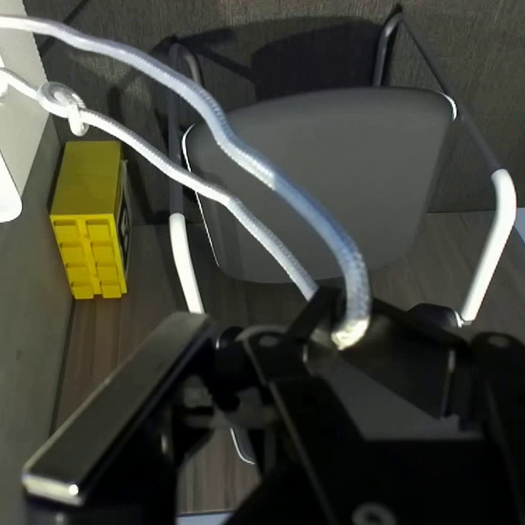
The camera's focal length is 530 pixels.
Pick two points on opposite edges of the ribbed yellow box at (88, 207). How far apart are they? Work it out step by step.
Actual size ≈ 42.5 cm
Opposite edges: (86, 141), (92, 298)
Apparent size = √((92 - 86)² + (298 - 141)²) = 157 px
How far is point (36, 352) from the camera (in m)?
1.146
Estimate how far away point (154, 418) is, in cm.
10.3
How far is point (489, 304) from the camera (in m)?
1.463
